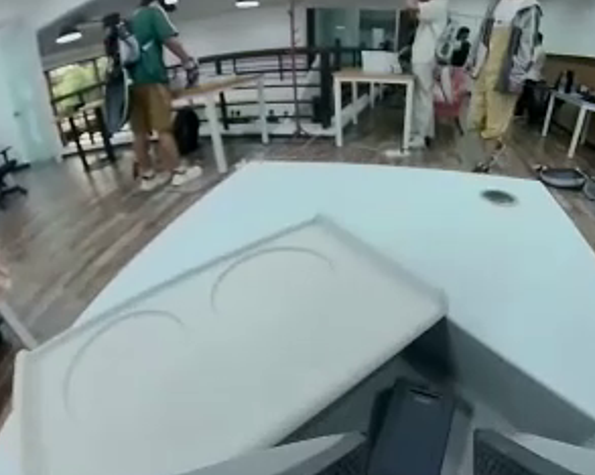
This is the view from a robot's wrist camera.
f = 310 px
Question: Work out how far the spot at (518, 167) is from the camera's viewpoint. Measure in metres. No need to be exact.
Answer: 2.50

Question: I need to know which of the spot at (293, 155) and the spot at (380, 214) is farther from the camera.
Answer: spot at (293, 155)

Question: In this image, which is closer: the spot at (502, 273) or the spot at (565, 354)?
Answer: spot at (565, 354)

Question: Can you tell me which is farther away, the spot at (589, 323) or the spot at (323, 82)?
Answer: spot at (323, 82)

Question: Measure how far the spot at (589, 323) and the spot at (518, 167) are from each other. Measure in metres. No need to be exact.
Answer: 3.08

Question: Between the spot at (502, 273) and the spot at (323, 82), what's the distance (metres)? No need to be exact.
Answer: 3.58

